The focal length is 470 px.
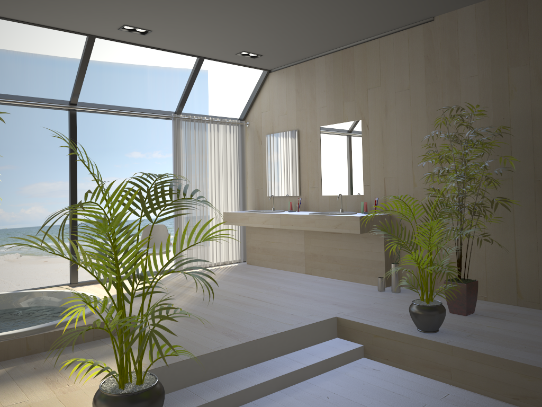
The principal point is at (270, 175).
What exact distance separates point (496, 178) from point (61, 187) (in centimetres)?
1382

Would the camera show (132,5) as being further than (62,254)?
Yes

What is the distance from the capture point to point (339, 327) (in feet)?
12.6

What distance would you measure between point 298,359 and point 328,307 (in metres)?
0.87

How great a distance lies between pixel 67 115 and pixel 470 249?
1389cm

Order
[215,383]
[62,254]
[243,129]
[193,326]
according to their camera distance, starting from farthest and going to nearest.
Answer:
[243,129], [193,326], [215,383], [62,254]

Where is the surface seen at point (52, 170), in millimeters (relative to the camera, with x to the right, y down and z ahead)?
(-6909, -157, 14827)

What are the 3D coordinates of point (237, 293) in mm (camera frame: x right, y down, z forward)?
(-341, 1222, 4836)

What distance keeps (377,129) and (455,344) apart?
2656 mm

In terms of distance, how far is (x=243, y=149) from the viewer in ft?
22.7

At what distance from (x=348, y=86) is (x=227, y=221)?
2453mm

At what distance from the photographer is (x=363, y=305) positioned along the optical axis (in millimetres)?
4230

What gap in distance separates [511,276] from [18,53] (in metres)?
15.0

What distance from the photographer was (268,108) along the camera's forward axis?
6.65m

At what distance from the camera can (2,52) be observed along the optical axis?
14169mm

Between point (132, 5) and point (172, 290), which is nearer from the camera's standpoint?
point (132, 5)

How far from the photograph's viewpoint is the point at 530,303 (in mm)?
4000

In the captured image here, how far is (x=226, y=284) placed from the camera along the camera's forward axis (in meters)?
5.35

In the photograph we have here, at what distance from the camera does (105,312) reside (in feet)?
12.1

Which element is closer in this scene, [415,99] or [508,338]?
[508,338]

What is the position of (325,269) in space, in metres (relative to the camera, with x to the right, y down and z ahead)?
(0.66, 1.13, 5.62)

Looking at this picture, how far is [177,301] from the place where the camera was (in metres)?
4.54

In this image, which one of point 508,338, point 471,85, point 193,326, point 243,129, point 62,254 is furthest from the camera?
point 243,129
